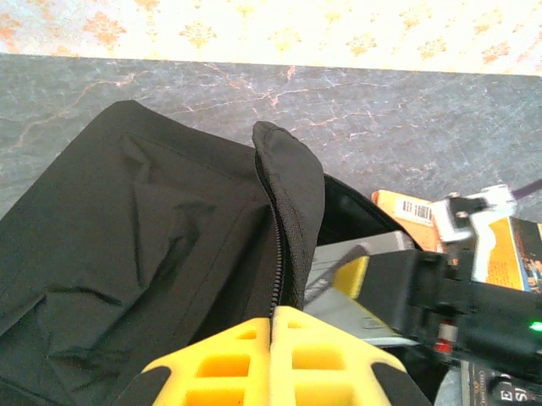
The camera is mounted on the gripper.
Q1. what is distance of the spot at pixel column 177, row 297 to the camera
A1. 33.7 centimetres

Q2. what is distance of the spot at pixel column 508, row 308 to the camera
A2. 20.6 centimetres

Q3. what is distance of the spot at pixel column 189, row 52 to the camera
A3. 55.8 centimetres

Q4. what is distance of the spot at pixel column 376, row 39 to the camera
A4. 58.6 centimetres

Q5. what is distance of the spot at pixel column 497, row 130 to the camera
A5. 61.1 centimetres

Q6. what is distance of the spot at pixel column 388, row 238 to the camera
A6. 27.7 centimetres

